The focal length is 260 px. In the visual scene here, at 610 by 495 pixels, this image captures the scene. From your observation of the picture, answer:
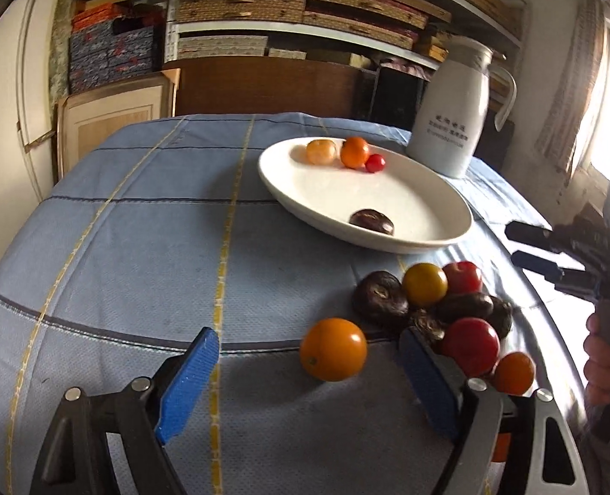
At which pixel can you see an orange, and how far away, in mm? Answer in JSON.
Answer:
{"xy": [333, 349], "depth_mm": 126}

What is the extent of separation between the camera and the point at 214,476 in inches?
3.50

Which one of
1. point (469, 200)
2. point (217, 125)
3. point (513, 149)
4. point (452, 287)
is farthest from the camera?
point (513, 149)

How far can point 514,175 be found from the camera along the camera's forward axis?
118.2cm

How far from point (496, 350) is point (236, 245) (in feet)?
0.687

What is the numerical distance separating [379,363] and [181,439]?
0.426 ft

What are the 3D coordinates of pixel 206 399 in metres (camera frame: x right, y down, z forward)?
(-0.056, 0.084, 0.122)

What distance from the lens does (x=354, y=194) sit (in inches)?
12.13

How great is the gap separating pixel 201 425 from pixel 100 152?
1.524 feet

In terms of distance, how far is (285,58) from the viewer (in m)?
0.927

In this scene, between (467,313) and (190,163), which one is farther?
(190,163)

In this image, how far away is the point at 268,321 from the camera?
6.68 inches

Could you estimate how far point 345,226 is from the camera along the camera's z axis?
0.196 meters

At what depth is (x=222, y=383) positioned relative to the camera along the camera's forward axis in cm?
13.1

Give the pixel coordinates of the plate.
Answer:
[420, 239]

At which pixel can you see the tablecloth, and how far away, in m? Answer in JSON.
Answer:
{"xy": [141, 259], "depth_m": 0.191}

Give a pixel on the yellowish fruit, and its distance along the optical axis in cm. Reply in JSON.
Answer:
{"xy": [321, 152], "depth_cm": 33.4}

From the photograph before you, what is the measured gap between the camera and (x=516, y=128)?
1082 millimetres

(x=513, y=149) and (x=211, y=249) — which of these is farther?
(x=513, y=149)

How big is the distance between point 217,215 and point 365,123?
544 millimetres

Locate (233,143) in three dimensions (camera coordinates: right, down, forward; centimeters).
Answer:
(-11.9, -17.5, 40.6)
